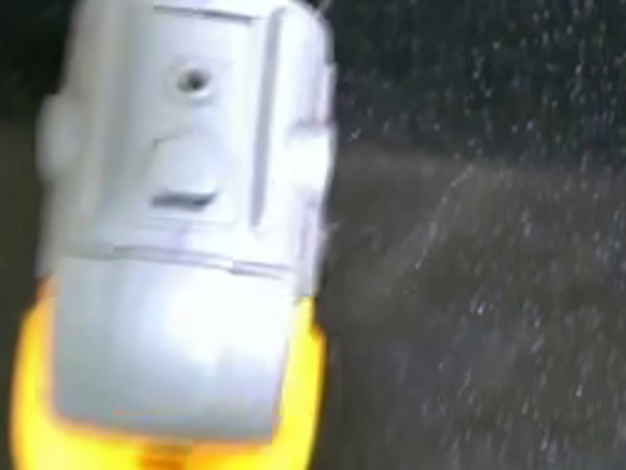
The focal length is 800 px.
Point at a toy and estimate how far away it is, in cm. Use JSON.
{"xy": [164, 399], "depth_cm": 12.9}
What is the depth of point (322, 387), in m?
0.20
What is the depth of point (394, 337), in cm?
20.5
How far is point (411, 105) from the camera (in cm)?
21.7
